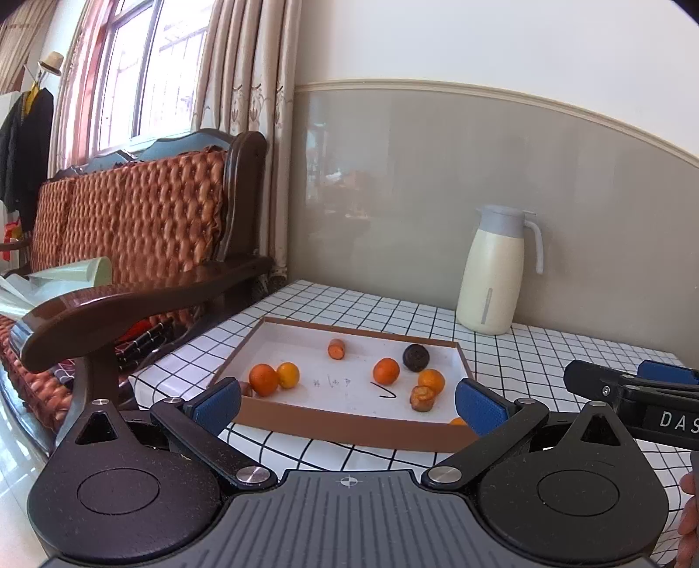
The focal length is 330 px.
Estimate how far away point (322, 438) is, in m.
0.35
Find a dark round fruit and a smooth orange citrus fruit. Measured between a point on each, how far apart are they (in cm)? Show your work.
Dark round fruit: pixel (416, 358), depth ≈ 50.2 cm
Smooth orange citrus fruit: pixel (428, 377), depth ≈ 44.5 cm
Difference across the image ≈ 2.0 cm
Depth difference = 50.2 - 44.5 = 5.7 cm
Straight-line distance = sqrt(difference across the image^2 + depth difference^2) = sqrt(2.0^2 + 5.7^2) = 6.0 cm
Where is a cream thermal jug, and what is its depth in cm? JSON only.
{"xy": [491, 282], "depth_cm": 62.7}
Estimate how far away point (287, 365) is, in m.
0.43
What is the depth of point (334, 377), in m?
0.47
